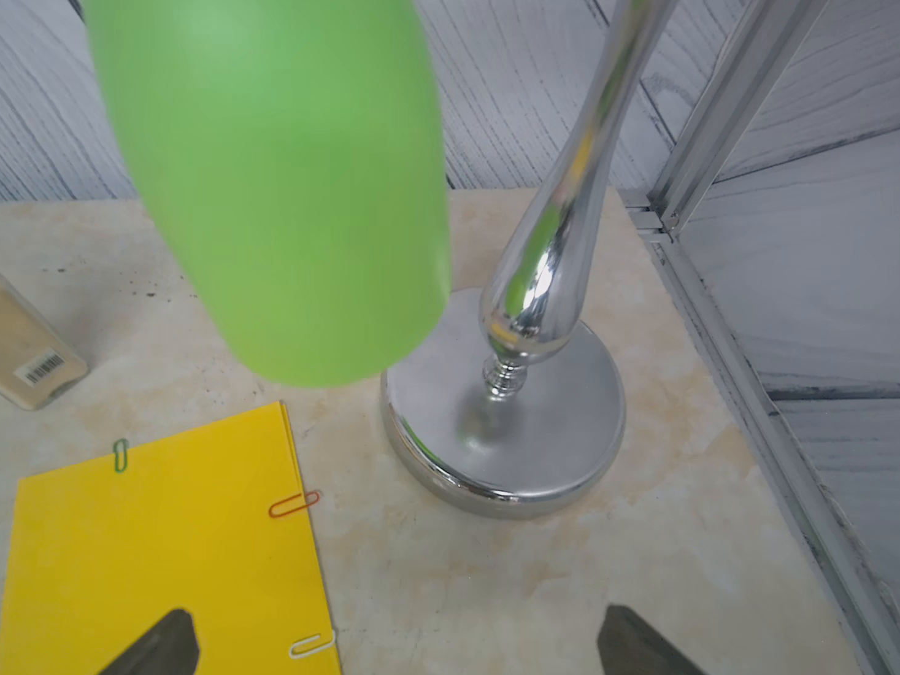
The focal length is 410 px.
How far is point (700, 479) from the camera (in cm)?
23.4
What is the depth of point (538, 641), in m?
0.192
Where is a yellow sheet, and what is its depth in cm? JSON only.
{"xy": [151, 563], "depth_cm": 20.3}
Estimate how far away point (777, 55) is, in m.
0.292
